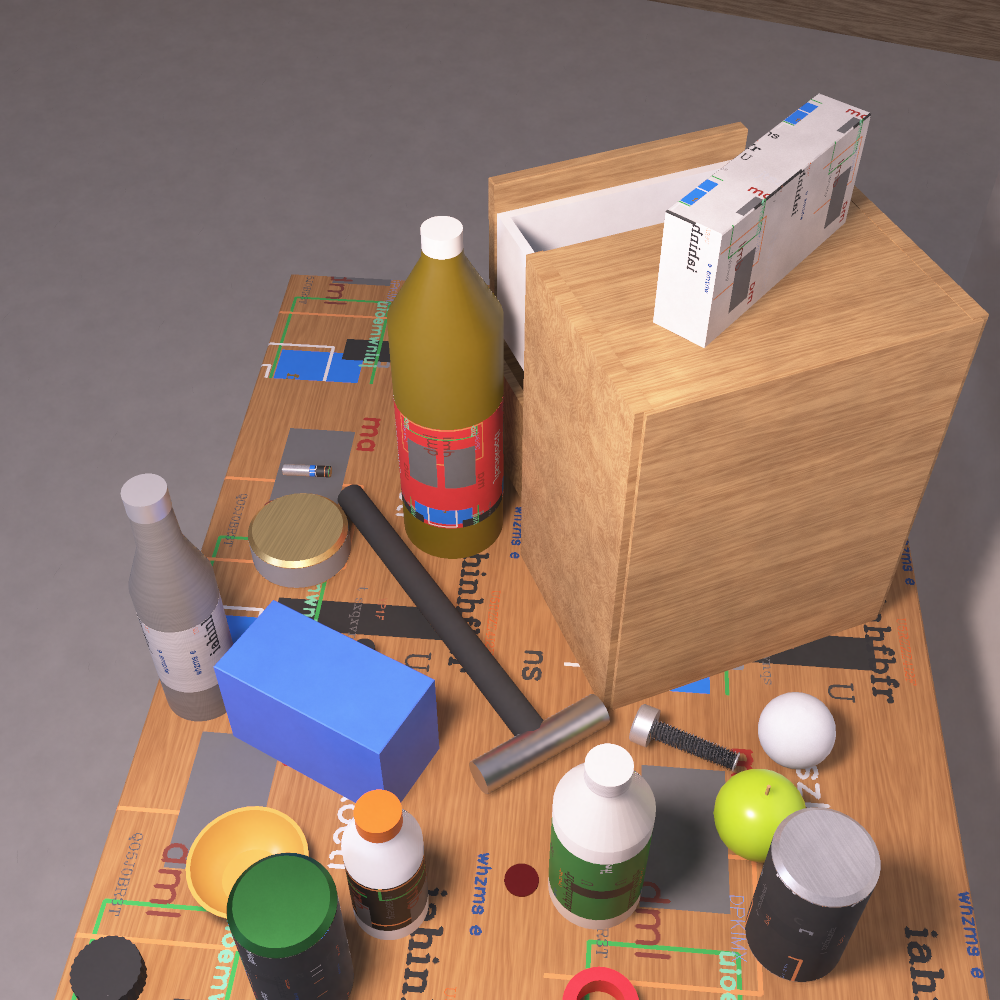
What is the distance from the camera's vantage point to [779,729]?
0.914 metres

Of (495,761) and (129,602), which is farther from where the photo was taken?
(129,602)

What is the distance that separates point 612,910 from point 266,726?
280 millimetres

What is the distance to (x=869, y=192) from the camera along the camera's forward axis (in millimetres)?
2916

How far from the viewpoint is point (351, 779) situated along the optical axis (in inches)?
35.45

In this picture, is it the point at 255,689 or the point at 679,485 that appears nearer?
the point at 679,485

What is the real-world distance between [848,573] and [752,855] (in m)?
0.236

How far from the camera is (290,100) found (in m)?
3.197

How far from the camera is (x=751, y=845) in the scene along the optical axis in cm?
86.0

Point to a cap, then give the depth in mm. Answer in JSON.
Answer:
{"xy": [108, 970], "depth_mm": 823}

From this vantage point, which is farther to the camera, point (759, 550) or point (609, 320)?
point (759, 550)

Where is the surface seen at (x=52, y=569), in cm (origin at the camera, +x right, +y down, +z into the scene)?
(-76.6, 11.9, 214.8)

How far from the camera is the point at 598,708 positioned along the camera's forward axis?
37.48 inches

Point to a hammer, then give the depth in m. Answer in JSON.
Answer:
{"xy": [476, 660], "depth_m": 0.983}

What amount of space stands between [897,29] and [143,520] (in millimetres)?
3131

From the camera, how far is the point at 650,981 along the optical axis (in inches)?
32.93

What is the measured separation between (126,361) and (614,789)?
78.34 inches

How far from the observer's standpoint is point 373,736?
0.857 m

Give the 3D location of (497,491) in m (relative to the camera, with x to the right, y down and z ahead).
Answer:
(-0.002, -0.007, 1.057)
